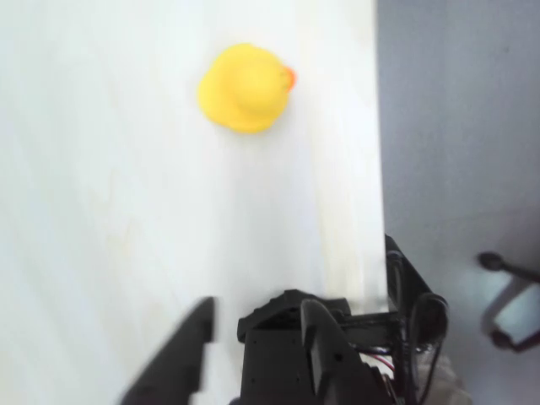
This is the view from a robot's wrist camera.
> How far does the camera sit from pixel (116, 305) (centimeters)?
24.6cm
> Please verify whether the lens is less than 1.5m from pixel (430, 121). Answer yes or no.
yes
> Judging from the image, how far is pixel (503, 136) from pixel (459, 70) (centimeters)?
24.5cm
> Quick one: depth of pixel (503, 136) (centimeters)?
89.6cm
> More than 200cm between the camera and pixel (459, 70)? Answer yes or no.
no
